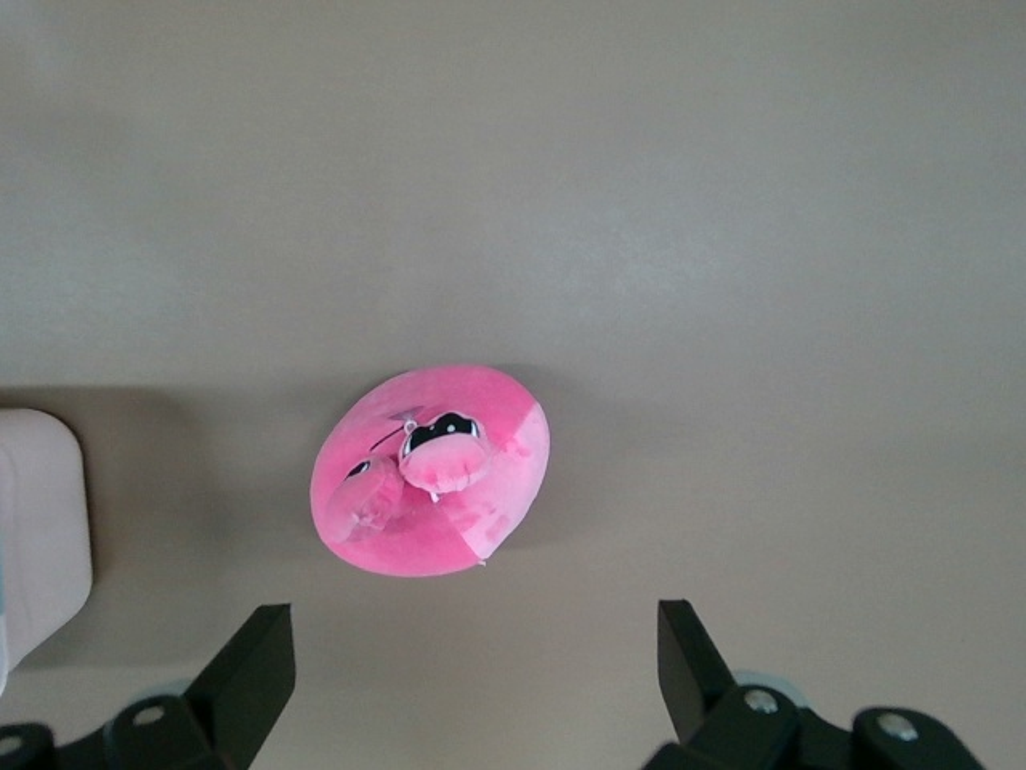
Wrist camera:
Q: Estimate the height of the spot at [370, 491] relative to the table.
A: around 18.3cm
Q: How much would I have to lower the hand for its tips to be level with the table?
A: around 38.6cm
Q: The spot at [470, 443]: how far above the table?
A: around 17.9cm
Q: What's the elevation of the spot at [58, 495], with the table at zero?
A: around 5.3cm
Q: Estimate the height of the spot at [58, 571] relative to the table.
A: around 5.9cm
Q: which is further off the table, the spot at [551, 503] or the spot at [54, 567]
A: the spot at [54, 567]
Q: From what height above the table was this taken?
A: around 54.1cm
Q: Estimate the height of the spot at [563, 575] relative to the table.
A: around 0.0cm
